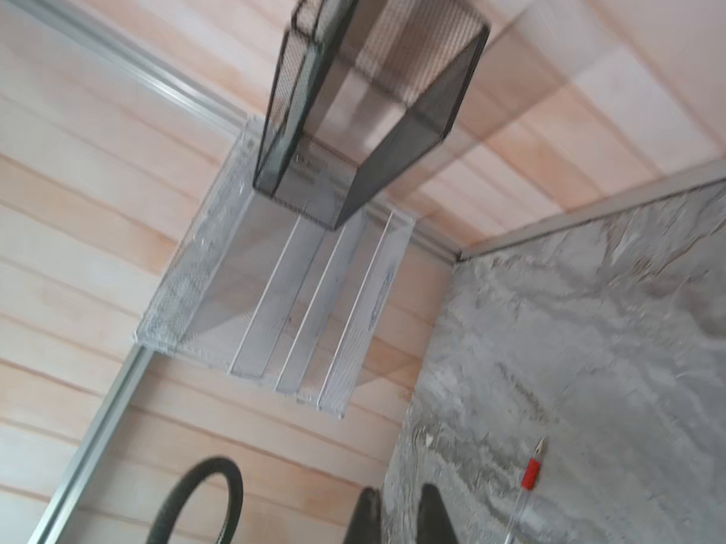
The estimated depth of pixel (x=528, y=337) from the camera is 19.6 inches.
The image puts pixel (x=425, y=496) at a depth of 3.7 inches.
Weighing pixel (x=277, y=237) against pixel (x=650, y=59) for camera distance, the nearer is pixel (x=650, y=59).
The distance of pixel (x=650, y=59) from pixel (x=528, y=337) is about 12.1 inches.
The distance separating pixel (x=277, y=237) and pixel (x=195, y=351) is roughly 8.0 inches.
